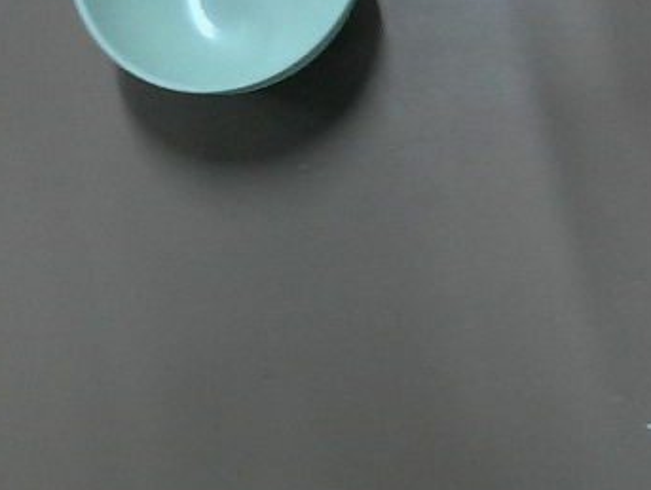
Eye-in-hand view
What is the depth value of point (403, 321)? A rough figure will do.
0.41 meters
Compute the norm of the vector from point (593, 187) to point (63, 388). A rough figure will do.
0.27 meters
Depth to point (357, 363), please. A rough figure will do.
0.41 meters
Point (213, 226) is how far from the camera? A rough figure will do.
0.43 meters
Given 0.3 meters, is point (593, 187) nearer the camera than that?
no
